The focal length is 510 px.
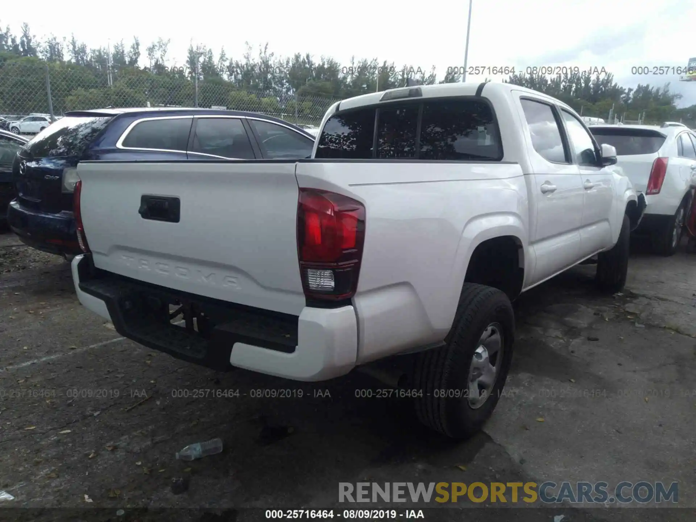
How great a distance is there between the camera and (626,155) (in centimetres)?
680

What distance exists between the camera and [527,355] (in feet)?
12.5

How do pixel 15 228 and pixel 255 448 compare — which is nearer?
pixel 255 448

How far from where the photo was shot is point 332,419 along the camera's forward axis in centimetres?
295

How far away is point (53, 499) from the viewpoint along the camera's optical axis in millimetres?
2273

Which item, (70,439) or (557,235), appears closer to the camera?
(70,439)

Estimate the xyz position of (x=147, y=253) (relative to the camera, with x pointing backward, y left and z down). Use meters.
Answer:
(-2.58, 1.02, -0.04)

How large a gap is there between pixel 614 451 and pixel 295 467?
1.66 metres

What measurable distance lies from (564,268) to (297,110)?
34.9ft

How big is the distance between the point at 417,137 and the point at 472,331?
64.4 inches

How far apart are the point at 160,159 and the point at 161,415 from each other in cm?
281

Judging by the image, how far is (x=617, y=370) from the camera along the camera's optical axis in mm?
3568

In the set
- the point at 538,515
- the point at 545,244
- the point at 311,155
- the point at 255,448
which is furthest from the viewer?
the point at 311,155

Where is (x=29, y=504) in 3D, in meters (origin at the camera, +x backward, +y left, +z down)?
(-2.24, 1.41, 1.08)

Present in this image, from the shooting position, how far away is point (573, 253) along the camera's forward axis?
3.94 metres

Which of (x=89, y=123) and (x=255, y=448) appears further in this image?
(x=89, y=123)

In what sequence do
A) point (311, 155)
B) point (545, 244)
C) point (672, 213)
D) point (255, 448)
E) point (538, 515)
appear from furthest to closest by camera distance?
1. point (672, 213)
2. point (311, 155)
3. point (545, 244)
4. point (255, 448)
5. point (538, 515)

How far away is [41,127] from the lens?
1333cm

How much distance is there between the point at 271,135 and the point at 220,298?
390 cm

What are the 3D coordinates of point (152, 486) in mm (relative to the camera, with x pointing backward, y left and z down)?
(-2359, 909, 1049)

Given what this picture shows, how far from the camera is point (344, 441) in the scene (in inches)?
108

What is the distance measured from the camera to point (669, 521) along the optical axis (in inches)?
85.6

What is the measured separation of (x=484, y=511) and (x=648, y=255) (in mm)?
6283
